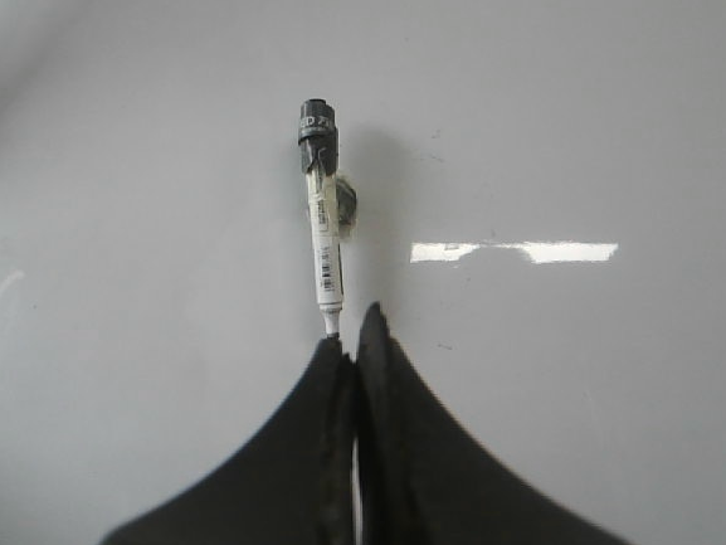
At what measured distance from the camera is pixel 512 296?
357 mm

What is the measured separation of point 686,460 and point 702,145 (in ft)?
0.585

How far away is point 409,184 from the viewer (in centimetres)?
36.2

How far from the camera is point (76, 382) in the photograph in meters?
0.364

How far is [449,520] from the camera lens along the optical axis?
65 millimetres

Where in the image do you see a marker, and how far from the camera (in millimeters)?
(322,238), 299 millimeters

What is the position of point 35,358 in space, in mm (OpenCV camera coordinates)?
(-191, 50, 365)

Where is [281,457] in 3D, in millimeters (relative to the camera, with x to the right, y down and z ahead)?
(-10, 23, 78)

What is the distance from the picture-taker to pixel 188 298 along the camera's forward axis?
14.27 inches

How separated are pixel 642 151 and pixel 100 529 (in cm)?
38.0

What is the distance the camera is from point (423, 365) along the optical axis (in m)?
0.357

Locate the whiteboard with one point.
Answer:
(586, 118)

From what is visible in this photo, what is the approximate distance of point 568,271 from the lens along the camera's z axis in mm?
357

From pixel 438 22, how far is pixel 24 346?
0.311 meters

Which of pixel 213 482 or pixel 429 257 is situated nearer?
pixel 213 482

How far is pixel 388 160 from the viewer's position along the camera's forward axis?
363 millimetres

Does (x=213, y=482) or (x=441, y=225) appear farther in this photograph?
(x=441, y=225)

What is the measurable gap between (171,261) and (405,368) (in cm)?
28.5
